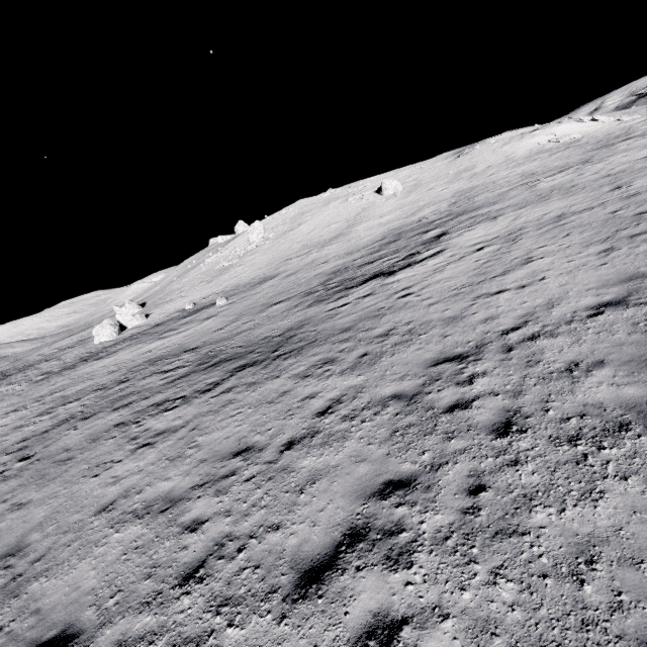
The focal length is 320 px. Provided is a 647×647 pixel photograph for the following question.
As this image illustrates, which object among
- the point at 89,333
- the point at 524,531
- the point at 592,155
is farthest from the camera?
the point at 89,333

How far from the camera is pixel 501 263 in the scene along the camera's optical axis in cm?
1366

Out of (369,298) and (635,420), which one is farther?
(369,298)

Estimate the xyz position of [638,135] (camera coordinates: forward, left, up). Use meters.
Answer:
(31.61, -30.77, 18.32)

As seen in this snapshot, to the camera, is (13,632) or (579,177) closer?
(13,632)

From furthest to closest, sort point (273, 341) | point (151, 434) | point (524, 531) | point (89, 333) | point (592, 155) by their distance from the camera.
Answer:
point (89, 333) > point (592, 155) > point (273, 341) > point (151, 434) > point (524, 531)

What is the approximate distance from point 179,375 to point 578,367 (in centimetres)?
1532

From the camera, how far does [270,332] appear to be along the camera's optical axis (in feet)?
55.3

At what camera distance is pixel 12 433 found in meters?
17.1

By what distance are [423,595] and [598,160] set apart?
121 ft

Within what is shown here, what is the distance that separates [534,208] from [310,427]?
21124mm

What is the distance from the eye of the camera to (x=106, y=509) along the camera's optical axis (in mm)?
7871

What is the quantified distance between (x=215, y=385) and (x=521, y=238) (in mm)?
15835

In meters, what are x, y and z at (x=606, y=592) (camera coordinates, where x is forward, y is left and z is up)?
(3.34, -2.92, -2.78)

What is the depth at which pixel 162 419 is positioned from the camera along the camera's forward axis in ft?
38.2

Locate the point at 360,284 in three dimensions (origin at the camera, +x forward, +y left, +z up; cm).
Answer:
(1902, -217, 229)

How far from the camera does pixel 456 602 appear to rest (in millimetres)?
3723

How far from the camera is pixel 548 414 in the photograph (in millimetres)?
5684

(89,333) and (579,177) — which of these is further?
(89,333)

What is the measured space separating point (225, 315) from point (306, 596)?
23.2m

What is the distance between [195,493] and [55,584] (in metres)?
2.81

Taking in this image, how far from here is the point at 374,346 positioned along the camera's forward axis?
424 inches

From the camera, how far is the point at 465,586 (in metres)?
3.82
